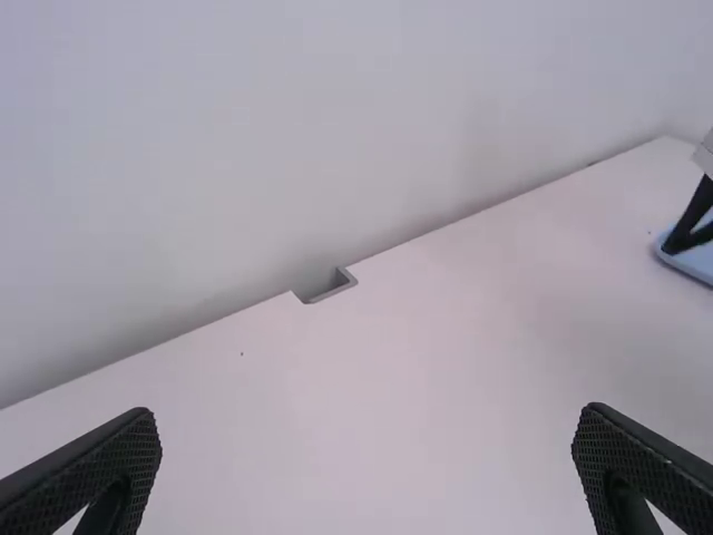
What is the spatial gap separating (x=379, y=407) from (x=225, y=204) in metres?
0.22

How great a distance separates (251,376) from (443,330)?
18.2cm

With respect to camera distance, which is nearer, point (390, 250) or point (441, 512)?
point (441, 512)

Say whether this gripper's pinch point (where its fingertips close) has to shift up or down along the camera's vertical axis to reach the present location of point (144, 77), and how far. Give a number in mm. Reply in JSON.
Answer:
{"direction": "up", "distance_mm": 170}

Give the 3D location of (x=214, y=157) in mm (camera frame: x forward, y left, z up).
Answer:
(359, 126, 94)

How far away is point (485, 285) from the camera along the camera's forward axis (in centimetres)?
47.3

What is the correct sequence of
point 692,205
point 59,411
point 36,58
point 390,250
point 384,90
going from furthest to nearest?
point 390,250 → point 384,90 → point 59,411 → point 692,205 → point 36,58

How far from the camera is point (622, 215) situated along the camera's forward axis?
1.975ft

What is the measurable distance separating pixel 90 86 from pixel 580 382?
17.22 inches

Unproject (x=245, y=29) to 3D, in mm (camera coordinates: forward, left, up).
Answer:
(322, 90, 181)

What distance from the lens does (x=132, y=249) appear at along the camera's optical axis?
35.7 centimetres

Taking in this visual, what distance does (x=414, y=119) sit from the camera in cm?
46.5

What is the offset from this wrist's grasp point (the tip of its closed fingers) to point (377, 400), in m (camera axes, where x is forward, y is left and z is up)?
(0.259, -0.008, -0.070)

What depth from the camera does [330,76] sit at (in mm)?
382

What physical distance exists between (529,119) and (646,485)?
59.1 cm

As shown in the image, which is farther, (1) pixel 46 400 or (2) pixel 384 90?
(2) pixel 384 90

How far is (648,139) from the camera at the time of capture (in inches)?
32.98

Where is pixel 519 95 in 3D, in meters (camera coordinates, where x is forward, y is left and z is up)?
(0.545, -0.194, 0.223)

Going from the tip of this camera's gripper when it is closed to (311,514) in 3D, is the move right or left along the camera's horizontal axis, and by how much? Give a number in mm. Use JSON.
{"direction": "left", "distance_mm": 36}

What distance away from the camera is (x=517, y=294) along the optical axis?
0.46 m

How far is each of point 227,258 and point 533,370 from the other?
0.983 ft

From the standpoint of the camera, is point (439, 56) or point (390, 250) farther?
point (390, 250)

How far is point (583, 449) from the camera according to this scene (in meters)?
0.09

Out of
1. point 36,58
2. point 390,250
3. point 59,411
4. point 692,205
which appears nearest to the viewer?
point 36,58

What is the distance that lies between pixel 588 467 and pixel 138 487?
0.09 meters

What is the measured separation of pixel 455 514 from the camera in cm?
28.5

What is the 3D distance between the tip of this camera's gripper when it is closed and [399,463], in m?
0.24
